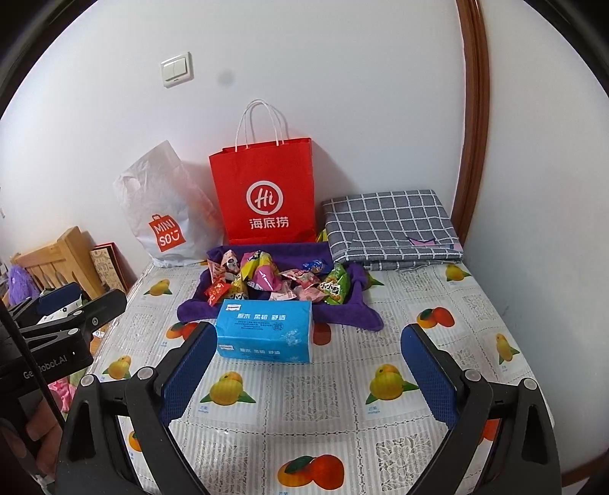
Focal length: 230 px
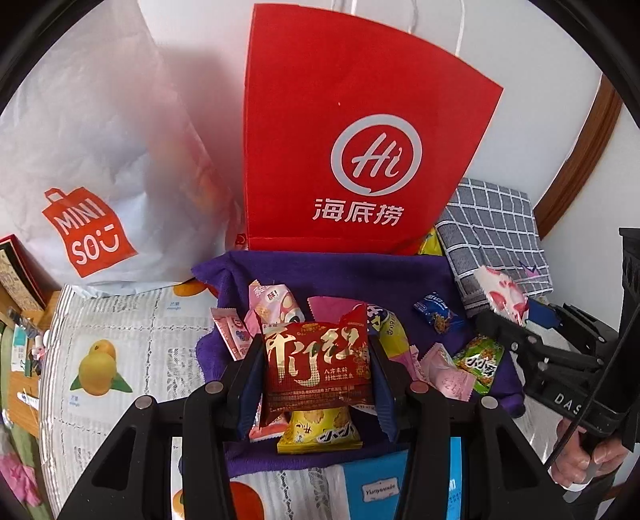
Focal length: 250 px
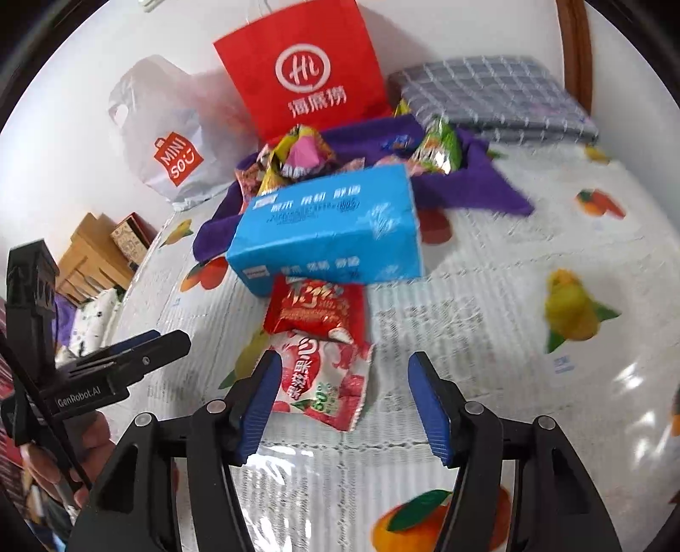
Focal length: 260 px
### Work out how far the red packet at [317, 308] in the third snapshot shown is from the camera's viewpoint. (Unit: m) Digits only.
0.179

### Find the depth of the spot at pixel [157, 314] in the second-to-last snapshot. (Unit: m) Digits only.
0.225

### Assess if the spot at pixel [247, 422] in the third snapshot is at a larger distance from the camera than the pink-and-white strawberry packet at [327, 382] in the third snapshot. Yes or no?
No.

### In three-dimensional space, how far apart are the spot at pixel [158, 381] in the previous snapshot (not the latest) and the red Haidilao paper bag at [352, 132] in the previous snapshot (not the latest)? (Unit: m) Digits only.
0.279

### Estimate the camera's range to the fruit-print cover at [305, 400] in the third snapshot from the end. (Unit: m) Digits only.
0.293

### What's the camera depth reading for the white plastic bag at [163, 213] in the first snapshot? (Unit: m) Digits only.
0.473

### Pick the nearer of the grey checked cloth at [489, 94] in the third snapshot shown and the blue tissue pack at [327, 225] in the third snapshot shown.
blue tissue pack

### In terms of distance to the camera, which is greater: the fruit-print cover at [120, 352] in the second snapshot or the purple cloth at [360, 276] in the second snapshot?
purple cloth

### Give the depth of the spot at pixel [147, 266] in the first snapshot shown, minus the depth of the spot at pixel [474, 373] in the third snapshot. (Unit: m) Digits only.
0.440

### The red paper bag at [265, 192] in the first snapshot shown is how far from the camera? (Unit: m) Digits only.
0.503

